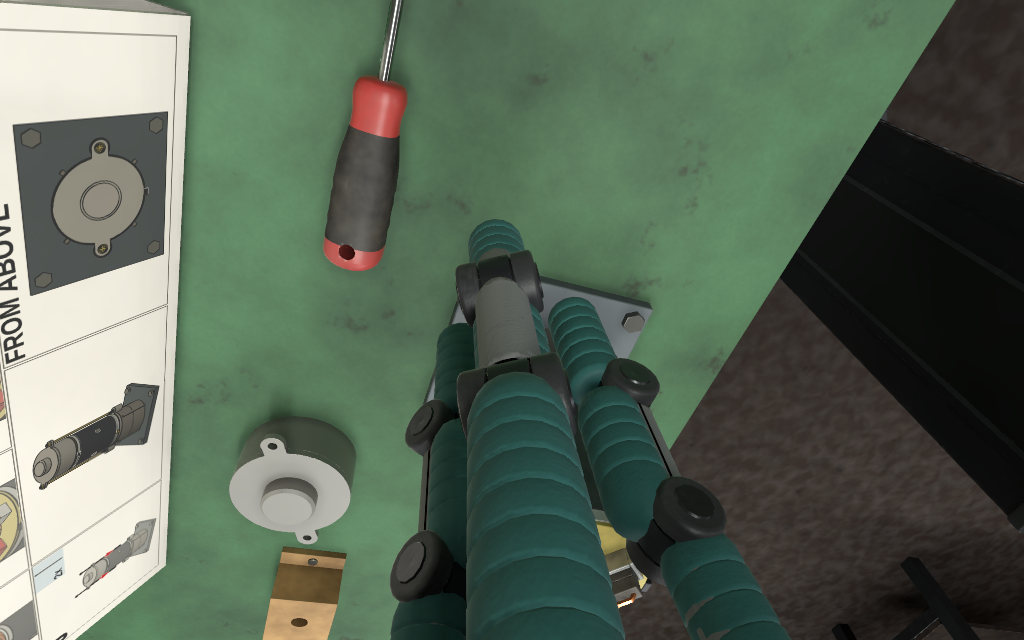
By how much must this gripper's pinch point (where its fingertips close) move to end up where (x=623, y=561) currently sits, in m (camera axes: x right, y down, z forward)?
(0.049, 0.107, 0.091)

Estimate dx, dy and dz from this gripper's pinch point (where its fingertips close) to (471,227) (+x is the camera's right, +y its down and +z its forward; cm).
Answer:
(-2.4, -5.6, 17.9)

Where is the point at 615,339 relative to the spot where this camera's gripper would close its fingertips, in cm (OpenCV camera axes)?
(6.8, 1.2, 22.3)

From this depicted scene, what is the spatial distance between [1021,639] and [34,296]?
9.714 ft

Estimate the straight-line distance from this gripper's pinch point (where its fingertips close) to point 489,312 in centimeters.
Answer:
5.7

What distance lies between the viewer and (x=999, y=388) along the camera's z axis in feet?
1.970

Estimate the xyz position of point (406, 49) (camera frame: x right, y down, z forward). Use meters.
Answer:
(-0.053, -0.135, 0.298)

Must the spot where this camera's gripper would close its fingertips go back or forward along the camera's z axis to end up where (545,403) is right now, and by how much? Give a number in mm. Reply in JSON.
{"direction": "back", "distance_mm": 89}

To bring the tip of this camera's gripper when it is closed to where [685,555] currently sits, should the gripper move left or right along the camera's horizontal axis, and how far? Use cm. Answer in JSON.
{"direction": "right", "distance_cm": 3.3}

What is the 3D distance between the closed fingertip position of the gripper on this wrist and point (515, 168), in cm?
18.3

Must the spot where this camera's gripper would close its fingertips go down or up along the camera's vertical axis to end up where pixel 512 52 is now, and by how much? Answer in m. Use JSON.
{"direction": "up", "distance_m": 0.137}

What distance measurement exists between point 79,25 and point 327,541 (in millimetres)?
399

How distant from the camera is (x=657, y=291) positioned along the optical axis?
393mm

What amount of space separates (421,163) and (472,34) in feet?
0.234

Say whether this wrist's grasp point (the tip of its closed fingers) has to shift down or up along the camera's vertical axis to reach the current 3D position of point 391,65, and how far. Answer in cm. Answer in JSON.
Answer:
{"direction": "up", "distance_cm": 12.4}

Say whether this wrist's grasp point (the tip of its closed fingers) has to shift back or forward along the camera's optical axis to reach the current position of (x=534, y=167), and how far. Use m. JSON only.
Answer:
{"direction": "forward", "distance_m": 0.162}

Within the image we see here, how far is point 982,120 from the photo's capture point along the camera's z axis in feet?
4.128

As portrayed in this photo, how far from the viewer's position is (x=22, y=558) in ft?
1.123

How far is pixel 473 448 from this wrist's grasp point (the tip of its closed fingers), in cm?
9.5

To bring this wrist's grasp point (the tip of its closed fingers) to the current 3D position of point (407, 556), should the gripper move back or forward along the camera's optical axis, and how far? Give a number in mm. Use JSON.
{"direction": "back", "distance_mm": 51}
